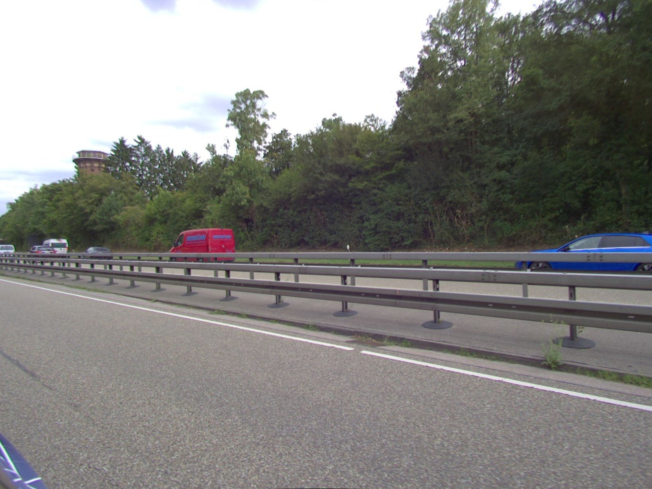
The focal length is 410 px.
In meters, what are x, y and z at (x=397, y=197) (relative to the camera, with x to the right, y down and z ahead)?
(4.73, -3.00, 26.93)

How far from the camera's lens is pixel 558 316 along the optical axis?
536 centimetres

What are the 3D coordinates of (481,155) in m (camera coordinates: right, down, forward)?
(9.37, -5.22, 24.58)

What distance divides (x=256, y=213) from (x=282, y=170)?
7.62m

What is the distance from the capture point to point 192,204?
4647cm

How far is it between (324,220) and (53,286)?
714 inches

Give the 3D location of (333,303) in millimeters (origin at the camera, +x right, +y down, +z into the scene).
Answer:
(178, 1300, 9227)

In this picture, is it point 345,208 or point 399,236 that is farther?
point 345,208

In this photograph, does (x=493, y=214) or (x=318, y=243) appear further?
(x=318, y=243)

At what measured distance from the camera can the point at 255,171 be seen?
1482 inches

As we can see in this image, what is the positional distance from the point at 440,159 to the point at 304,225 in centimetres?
1173

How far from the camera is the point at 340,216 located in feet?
97.5

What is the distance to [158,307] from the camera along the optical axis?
10367 millimetres

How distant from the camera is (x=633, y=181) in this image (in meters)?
19.6

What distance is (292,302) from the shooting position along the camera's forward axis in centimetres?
979

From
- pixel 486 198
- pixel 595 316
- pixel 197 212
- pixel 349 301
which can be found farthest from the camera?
pixel 197 212

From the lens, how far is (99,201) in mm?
64577

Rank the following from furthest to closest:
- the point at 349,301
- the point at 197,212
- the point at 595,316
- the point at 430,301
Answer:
the point at 197,212 > the point at 349,301 > the point at 430,301 > the point at 595,316

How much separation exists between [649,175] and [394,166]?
1907cm

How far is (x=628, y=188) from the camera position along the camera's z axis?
63.5ft

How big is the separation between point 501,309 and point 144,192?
7776 centimetres

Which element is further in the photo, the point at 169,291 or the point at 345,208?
the point at 345,208

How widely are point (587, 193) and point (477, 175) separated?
20.3 feet
